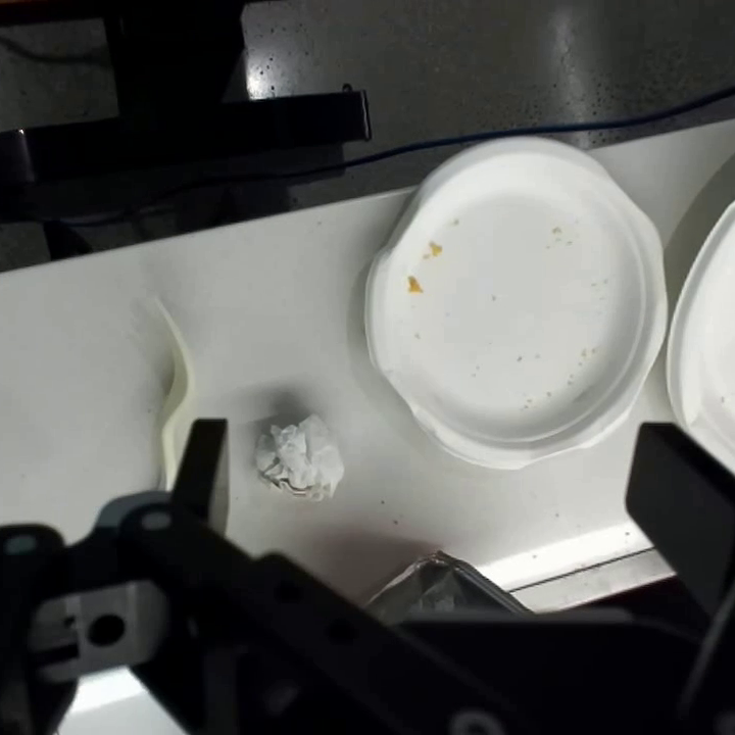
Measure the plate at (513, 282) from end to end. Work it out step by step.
Real size ≈ 14.6 cm
Edges: (417, 192), (622, 419)
Apparent size = √((622 - 417)² + (419 - 192)²) = 306 px
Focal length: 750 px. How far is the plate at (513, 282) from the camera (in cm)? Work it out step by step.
Depth = focal length · real size / apparent size = 750 · 14.6 / 306 = 35.8 cm
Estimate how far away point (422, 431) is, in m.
0.354
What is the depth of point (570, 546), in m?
0.375
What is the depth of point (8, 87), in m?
1.128
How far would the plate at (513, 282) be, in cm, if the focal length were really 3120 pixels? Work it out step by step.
Depth = focal length · real size / apparent size = 3120 · 14.6 / 306 = 148.9 cm
